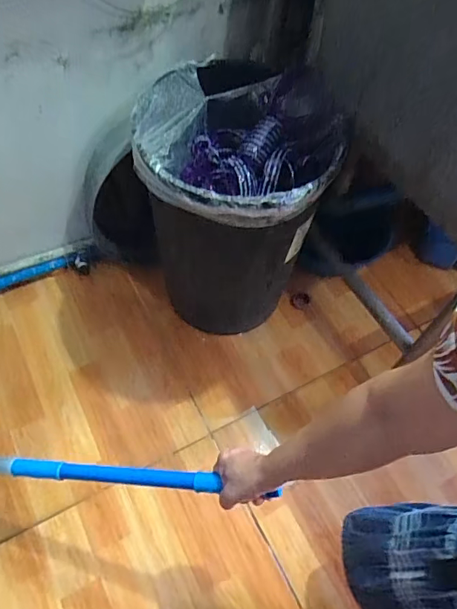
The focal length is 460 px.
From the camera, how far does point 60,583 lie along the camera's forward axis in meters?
0.878

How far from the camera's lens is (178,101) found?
2.764ft

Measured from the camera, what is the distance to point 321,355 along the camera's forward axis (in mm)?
1209

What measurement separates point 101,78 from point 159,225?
0.382 metres

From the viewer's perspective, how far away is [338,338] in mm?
1236

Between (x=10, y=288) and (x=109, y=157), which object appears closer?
(x=109, y=157)

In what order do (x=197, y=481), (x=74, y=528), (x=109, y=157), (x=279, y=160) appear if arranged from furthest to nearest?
(x=109, y=157) > (x=74, y=528) > (x=279, y=160) > (x=197, y=481)

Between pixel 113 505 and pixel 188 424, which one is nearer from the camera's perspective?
pixel 113 505

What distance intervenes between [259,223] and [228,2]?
23.66 inches

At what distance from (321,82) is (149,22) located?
0.365 metres

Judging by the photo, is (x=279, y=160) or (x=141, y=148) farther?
(x=279, y=160)

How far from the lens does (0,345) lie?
114.3cm

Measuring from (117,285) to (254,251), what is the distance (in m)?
0.450

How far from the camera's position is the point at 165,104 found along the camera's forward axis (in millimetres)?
833

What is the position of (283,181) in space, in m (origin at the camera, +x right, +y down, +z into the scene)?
(0.108, -0.242, 0.909)

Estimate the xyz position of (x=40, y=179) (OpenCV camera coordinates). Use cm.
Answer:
(-45.1, -30.0, 110.9)

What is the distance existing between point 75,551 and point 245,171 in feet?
2.628

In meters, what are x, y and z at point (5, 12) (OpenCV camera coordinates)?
(-0.362, -0.473, 0.750)

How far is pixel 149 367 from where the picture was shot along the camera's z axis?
114.1 cm

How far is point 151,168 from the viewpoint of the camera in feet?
2.419

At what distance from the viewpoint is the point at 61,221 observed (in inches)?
47.78

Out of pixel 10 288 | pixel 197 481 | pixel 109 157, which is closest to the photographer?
pixel 197 481

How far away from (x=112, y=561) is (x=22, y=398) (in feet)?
1.350
